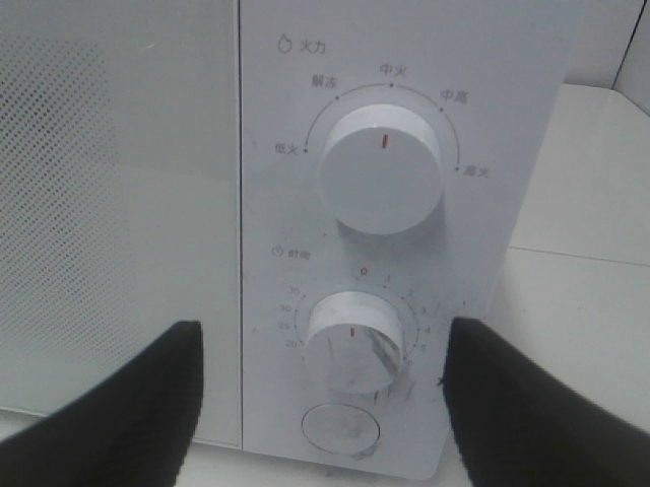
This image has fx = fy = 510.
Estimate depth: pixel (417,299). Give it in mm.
190 mm.
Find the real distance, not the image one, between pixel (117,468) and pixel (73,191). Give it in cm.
14.0 cm.
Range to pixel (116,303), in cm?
21.4 cm.
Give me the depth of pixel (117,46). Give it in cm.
15.7 cm.
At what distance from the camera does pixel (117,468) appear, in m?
0.072 m.
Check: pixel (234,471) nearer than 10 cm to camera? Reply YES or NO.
NO.
